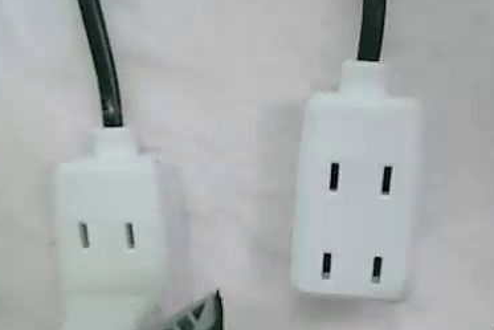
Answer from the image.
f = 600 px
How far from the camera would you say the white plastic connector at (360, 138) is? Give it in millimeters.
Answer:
143 mm.
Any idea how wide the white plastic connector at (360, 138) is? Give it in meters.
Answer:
0.029 m.
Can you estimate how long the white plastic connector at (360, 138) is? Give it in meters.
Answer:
0.058 m.
